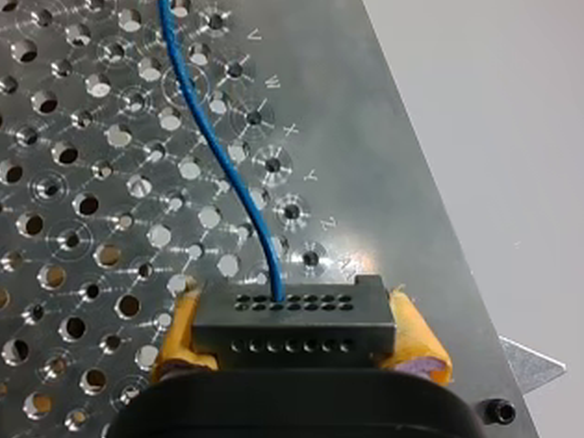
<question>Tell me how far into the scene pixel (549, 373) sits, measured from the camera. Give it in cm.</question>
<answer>25.1</answer>
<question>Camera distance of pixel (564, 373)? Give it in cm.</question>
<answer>25.3</answer>
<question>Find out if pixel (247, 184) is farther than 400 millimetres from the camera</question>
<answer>No.</answer>
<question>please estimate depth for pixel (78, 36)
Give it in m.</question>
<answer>0.210</answer>
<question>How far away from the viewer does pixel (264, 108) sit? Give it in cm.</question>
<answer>22.2</answer>
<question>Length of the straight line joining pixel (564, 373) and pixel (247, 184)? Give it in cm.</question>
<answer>16.7</answer>
